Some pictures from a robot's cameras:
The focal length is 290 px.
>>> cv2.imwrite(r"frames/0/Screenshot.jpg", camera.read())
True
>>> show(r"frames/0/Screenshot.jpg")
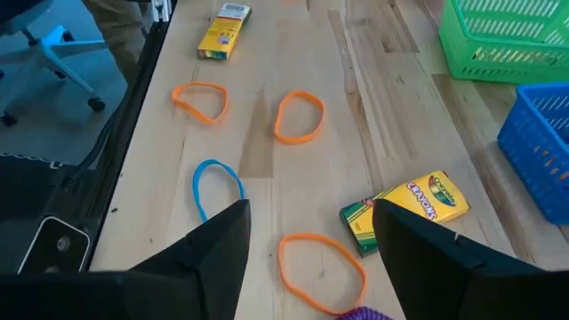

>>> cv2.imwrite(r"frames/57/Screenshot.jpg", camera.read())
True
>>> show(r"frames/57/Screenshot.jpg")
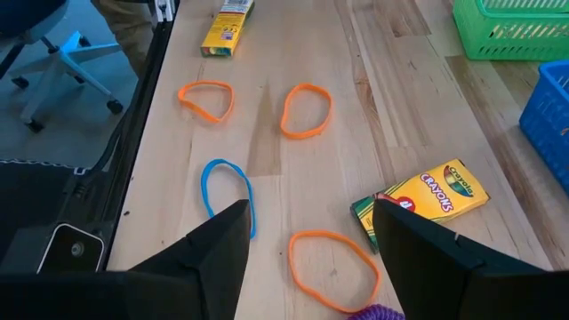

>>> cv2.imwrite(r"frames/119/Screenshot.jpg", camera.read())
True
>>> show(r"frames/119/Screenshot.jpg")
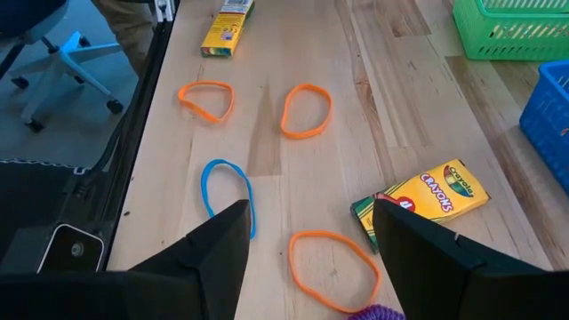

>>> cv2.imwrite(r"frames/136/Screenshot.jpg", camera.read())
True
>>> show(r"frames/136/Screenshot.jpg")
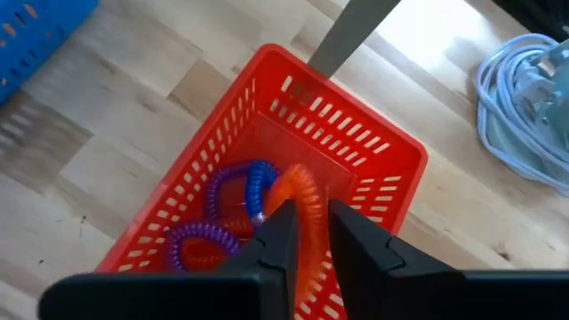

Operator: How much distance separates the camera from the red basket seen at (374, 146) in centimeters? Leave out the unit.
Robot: 18.2
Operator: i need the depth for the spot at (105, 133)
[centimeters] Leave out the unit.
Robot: 17.8
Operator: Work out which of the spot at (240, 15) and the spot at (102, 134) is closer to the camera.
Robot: spot at (102, 134)
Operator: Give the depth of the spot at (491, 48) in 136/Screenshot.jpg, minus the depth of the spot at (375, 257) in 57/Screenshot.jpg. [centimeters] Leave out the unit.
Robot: 8.0
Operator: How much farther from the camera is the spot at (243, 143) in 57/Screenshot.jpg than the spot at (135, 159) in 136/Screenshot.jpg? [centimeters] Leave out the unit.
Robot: 8.6
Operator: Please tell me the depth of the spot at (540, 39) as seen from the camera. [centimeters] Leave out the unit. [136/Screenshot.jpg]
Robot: 26.4
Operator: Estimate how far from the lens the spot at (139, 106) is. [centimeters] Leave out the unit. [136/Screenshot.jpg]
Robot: 18.6
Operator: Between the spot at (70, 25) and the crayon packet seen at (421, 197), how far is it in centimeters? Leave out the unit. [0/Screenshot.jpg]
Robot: 224.5
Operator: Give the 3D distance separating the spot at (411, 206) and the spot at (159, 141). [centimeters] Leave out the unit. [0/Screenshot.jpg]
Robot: 22.8
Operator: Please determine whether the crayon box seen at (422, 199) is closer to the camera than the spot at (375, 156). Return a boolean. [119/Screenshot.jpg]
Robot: true
